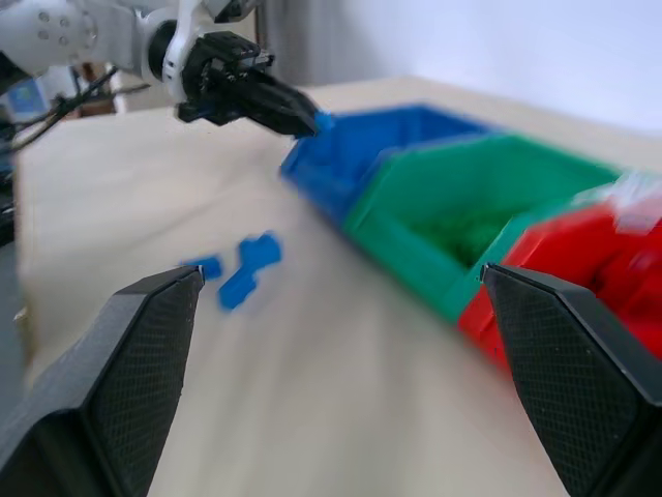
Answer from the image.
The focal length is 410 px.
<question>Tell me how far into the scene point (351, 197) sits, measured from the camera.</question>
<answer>around 30.7 cm</answer>
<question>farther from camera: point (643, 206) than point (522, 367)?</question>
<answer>yes</answer>
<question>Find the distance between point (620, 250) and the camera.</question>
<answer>around 25.0 cm</answer>
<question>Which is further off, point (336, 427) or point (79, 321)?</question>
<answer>point (79, 321)</answer>
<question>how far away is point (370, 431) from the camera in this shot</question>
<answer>around 19.7 cm</answer>
